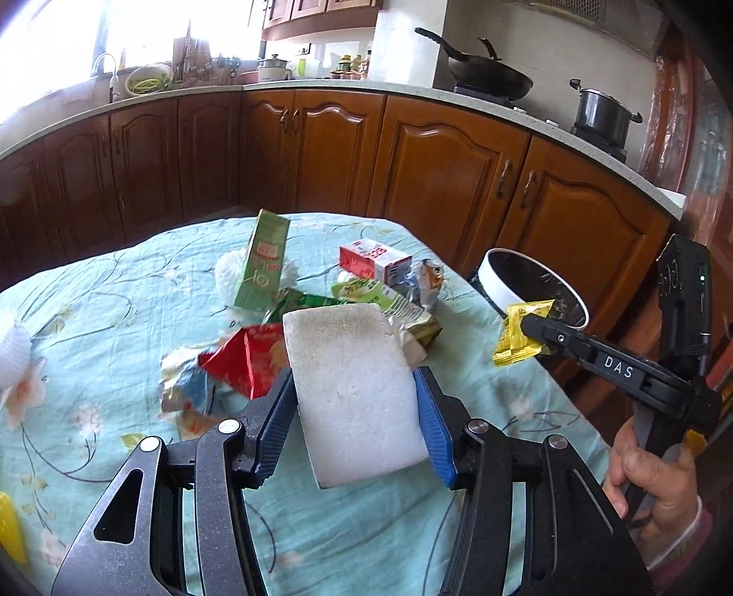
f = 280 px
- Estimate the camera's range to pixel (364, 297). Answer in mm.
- 295 mm
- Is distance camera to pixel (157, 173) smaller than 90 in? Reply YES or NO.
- YES
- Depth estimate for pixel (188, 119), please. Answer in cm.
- 98.7 cm
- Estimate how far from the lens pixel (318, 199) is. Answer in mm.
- 1104 mm
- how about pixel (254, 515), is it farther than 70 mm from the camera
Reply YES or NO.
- YES
